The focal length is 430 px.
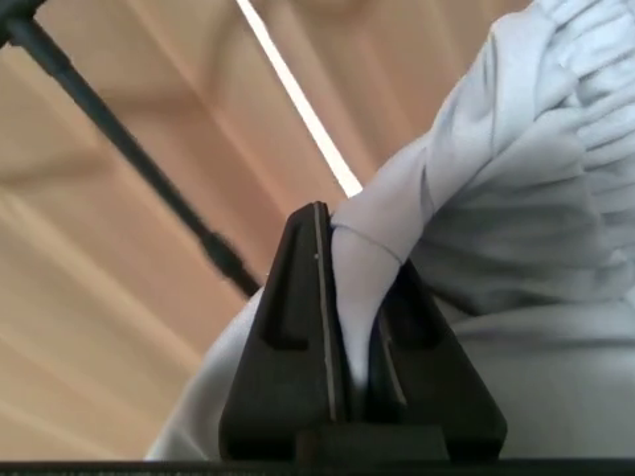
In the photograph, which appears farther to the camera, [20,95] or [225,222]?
[225,222]

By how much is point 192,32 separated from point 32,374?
26.93 inches

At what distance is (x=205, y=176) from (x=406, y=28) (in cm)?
31.7

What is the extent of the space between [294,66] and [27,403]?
2.672 ft

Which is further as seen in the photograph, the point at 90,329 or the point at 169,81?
the point at 90,329

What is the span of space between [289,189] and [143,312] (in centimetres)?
33.8

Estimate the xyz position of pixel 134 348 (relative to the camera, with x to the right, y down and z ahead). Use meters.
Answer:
(-0.335, 0.201, 0.767)

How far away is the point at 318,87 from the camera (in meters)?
0.529

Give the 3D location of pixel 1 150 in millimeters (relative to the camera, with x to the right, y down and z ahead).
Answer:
(-389, -108, 510)

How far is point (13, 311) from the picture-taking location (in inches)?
26.32

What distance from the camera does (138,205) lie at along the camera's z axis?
1.953 ft

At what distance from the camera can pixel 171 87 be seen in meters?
0.508

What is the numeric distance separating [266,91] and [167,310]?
0.418 metres

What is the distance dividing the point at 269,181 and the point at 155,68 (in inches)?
8.04

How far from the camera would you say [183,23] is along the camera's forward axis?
462 mm

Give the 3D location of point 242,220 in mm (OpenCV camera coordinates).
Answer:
(-114, -27, 645)

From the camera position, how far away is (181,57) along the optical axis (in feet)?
1.592

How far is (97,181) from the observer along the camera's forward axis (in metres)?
0.562

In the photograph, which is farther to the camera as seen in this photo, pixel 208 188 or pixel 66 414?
pixel 66 414

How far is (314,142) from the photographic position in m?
0.577

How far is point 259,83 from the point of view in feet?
1.688
